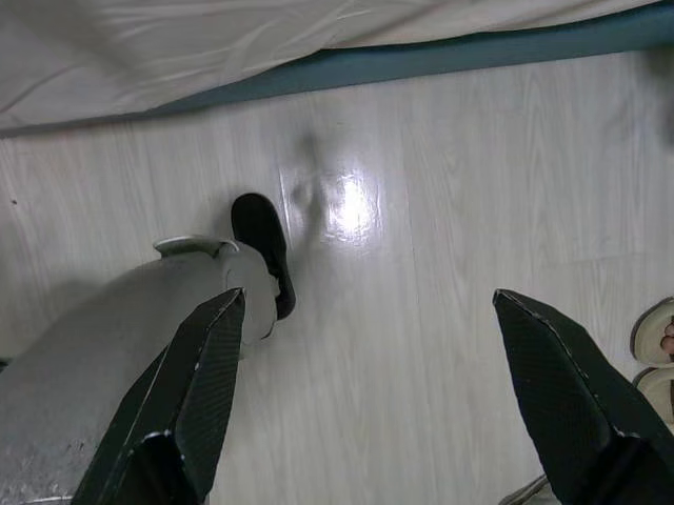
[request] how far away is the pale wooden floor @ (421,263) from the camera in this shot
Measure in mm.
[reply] 663 millimeters
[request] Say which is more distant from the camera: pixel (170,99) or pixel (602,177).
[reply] pixel (602,177)
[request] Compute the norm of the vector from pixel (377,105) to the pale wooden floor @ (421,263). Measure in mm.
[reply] 249 millimeters
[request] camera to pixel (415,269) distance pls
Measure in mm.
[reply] 664 millimeters
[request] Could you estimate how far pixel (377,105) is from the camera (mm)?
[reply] 617 millimeters
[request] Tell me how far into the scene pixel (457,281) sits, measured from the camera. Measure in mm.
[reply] 673 millimeters
